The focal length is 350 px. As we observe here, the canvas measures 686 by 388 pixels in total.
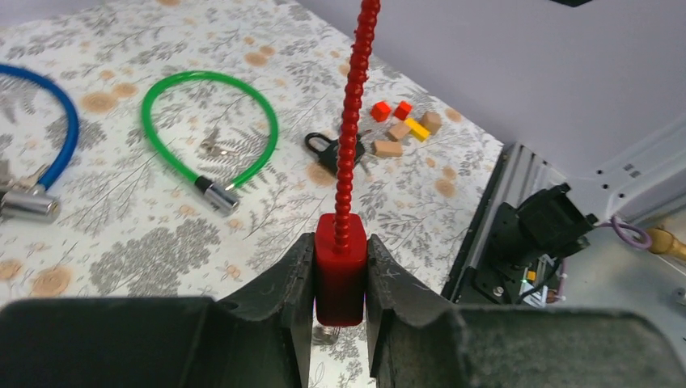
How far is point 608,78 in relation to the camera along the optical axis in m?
0.607

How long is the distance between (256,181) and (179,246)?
0.133 meters

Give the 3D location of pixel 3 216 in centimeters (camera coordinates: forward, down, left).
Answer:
(34.8, 1.9, 34.5)

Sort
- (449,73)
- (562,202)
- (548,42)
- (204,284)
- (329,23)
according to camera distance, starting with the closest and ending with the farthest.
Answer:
(204,284) < (562,202) < (548,42) < (449,73) < (329,23)

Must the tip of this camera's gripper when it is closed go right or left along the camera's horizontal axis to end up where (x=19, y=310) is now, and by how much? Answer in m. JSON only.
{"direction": "left", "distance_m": 0.030}

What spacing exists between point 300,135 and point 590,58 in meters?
0.524

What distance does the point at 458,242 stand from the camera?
0.537m

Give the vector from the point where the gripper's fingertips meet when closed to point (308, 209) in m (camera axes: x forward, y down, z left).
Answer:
(0.329, -0.002, 0.047)

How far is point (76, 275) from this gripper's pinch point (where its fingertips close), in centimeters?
33.1

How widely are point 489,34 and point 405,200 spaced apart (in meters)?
0.380

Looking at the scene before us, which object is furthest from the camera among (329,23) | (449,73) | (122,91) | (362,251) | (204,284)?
(329,23)

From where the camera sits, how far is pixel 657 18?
53.2cm

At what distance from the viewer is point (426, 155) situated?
62.8 centimetres

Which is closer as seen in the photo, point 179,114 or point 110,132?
point 110,132

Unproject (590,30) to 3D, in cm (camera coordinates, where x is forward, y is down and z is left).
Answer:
(58.4, -28.5, -41.7)

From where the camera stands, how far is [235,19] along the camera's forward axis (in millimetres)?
669

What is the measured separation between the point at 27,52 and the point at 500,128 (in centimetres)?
82.6

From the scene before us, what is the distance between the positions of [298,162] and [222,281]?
20.9 cm

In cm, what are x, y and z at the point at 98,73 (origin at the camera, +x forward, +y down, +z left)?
(48.8, -17.7, 35.0)

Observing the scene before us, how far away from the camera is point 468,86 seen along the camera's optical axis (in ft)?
2.413

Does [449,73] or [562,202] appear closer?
[562,202]

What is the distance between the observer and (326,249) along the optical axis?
120 mm

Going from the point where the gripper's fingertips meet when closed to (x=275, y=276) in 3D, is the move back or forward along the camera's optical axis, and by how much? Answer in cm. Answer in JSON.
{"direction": "back", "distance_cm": 5.4}

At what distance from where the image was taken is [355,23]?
76.8 cm

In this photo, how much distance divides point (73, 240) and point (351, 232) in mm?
368

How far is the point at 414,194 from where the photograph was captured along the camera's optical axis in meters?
0.563

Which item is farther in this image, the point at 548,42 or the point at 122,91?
the point at 548,42
